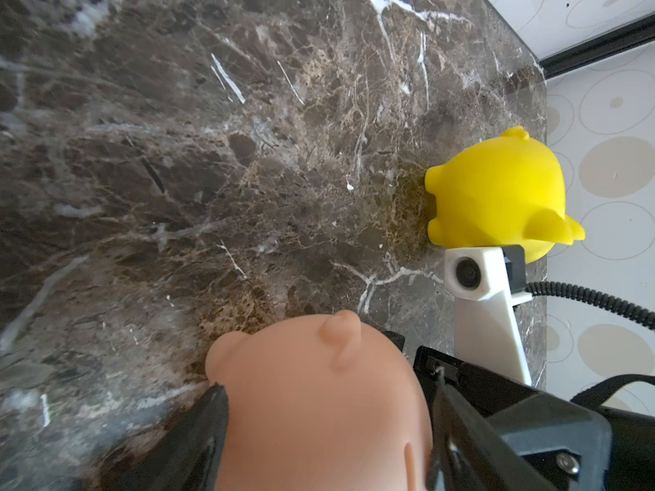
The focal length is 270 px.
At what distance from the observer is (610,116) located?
515 mm

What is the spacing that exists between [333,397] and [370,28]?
0.255 meters

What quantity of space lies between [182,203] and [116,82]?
0.184 ft

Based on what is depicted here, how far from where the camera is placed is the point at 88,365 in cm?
12.0

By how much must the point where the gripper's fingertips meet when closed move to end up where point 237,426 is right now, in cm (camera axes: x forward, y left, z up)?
(0.1, 3.2, -0.9)

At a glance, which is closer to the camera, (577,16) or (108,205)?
(108,205)

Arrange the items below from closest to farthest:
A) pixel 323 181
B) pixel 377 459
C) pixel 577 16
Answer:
pixel 377 459, pixel 323 181, pixel 577 16

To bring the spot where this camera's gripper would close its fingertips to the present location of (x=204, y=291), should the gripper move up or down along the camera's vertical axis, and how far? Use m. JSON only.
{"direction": "up", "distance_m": 0.027}

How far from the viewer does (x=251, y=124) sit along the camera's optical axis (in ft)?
0.538

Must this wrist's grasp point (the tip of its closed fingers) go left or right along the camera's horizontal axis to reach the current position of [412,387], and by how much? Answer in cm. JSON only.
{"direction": "right", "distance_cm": 3.3}

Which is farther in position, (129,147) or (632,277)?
(632,277)

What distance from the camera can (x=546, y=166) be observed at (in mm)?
217

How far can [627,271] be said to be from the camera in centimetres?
51.1

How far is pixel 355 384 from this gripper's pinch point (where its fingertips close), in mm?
12

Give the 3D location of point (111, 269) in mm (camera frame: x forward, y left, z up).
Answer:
(125, 97, -10)

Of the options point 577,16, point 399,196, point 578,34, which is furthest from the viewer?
point 578,34

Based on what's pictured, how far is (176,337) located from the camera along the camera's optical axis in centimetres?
14.1

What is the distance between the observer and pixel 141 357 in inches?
5.19

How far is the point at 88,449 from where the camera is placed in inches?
4.74

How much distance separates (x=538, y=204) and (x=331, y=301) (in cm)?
17.5

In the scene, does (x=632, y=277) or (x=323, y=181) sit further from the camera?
(x=632, y=277)

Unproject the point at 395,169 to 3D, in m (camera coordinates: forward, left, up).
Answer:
(0.249, -0.062, 0.065)

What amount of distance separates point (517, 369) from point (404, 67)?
247 mm

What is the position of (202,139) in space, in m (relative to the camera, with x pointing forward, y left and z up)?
(0.147, 0.067, 0.053)

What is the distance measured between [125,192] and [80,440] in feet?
0.336

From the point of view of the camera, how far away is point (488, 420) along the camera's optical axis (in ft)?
0.376

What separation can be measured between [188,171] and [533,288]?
9.27 inches
